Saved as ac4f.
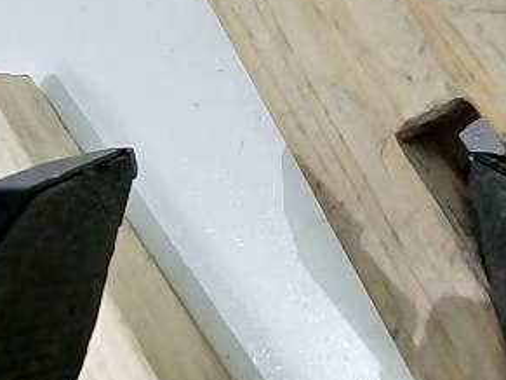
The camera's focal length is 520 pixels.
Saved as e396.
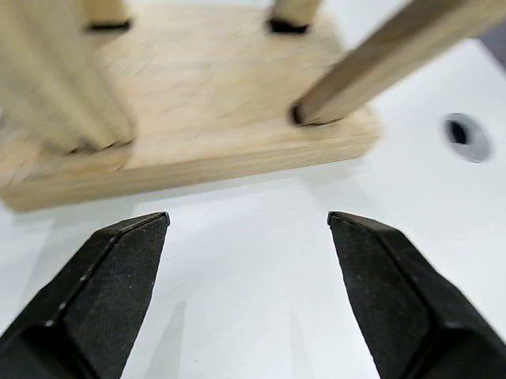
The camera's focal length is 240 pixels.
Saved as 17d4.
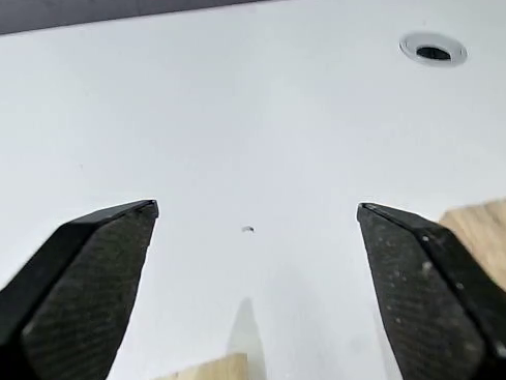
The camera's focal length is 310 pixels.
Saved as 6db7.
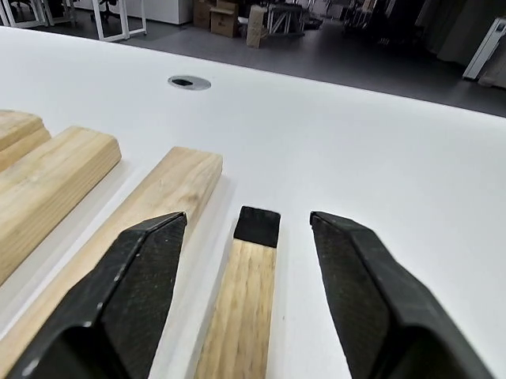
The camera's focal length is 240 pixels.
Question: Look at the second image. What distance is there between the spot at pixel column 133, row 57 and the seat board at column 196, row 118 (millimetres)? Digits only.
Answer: 62

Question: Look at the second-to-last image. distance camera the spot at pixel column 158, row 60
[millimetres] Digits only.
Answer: 290

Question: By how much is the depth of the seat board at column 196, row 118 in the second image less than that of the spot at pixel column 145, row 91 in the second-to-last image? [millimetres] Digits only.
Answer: 112

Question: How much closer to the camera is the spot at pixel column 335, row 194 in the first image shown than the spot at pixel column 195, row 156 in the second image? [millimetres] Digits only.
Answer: 41

